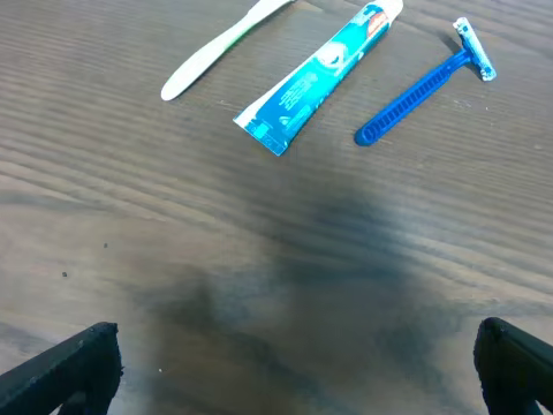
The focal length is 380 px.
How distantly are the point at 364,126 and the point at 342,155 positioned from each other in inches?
0.82

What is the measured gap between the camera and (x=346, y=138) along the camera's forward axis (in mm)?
215

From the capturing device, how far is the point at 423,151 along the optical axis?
21.4cm

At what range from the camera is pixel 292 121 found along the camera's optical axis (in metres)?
0.21

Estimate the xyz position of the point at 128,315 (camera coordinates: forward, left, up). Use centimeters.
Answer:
(16.9, 6.6, -4.8)

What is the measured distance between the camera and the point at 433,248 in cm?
18.9

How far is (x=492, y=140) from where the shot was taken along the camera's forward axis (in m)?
0.22

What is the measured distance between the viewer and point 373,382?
16.1 centimetres

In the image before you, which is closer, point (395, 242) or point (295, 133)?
point (395, 242)

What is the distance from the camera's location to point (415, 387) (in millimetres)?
160

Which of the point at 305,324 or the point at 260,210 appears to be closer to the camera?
the point at 305,324

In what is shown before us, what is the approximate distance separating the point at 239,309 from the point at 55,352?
0.10m

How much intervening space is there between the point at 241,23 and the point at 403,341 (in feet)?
0.69

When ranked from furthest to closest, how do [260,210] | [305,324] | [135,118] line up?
[135,118] → [260,210] → [305,324]

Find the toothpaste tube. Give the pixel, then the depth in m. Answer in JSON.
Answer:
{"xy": [317, 76], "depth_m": 0.216}

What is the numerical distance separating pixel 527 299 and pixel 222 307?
0.15 metres

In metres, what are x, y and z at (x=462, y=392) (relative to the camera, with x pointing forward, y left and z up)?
(0.160, -0.082, -0.081)

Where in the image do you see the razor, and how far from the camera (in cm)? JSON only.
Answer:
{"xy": [415, 98], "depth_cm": 22.0}

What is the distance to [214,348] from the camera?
0.539 ft
